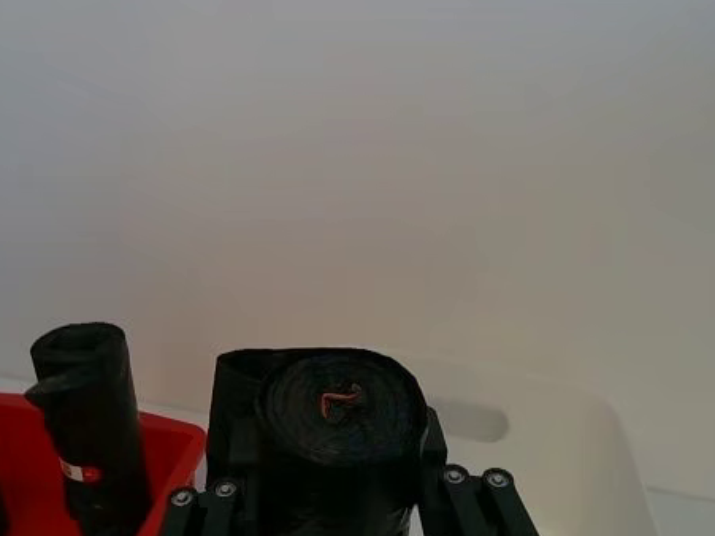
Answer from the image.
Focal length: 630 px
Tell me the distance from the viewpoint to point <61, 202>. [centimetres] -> About 45.8 centimetres from the camera.
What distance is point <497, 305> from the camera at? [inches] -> 17.2 inches.
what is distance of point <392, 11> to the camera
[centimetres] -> I'd estimate 36.2 centimetres.
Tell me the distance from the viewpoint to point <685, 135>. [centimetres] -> The camera is 36.7 centimetres from point <685, 135>.
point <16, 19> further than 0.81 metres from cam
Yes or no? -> no
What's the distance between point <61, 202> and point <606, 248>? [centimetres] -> Roughly 38.7 centimetres in a straight line.
